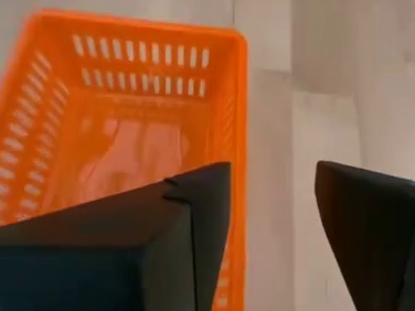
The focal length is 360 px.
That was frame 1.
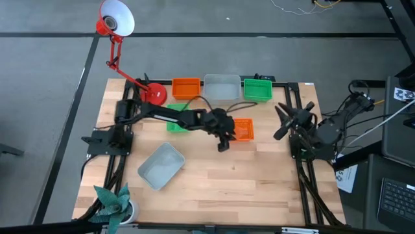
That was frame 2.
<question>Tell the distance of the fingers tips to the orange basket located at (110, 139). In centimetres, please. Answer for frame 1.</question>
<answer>The gap is 15.9cm.</answer>
